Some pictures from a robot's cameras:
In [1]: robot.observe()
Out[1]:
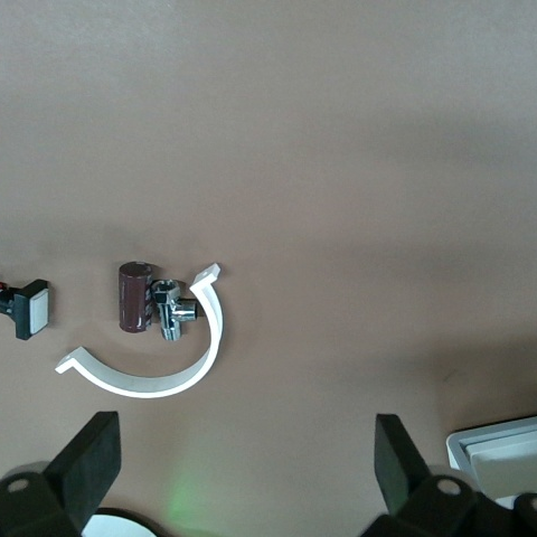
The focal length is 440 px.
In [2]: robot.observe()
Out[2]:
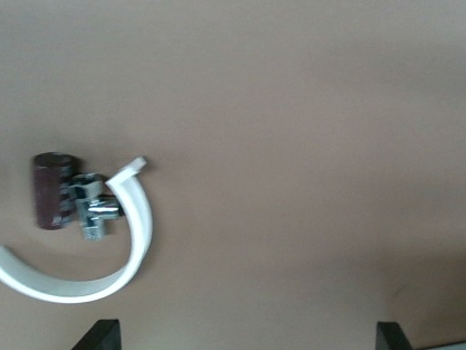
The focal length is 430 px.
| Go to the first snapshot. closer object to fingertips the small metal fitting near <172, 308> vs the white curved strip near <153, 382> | The small metal fitting |
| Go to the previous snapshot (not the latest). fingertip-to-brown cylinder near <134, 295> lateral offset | Left by 11.6 cm |
